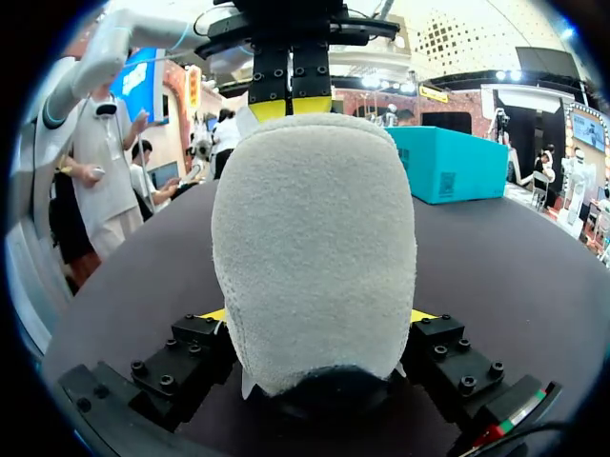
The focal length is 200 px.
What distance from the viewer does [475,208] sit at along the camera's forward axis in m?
0.302

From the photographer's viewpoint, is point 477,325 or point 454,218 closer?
point 477,325

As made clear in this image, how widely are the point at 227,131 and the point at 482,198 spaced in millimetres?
2629

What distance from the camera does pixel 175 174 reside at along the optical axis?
198.5cm

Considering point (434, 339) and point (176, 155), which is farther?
point (176, 155)

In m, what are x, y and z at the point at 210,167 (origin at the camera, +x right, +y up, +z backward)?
(-1.626, 1.008, -2.582)

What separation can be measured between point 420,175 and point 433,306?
283 mm

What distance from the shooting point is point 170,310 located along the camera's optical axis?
14.0cm

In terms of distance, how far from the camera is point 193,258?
8.67 inches

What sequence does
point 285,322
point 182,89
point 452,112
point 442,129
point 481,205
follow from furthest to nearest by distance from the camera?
point 452,112 > point 182,89 > point 481,205 > point 442,129 > point 285,322

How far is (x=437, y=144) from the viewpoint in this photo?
10.69 inches

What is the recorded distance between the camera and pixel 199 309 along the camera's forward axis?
0.144m

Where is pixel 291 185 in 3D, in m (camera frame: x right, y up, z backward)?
(-0.007, 0.013, -0.052)

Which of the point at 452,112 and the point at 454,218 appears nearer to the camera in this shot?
the point at 454,218

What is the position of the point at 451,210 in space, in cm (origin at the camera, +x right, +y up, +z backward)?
(23.3, 4.1, -29.6)

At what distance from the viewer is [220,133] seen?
2132 millimetres

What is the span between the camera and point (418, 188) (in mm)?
349

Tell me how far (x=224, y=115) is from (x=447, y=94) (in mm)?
5984

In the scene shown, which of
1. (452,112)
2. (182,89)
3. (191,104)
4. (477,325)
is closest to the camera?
(477,325)

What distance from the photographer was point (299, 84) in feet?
0.266

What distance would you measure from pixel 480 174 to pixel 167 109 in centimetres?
474.5

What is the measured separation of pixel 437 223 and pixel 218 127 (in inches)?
109.60

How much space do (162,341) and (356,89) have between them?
267.58 inches
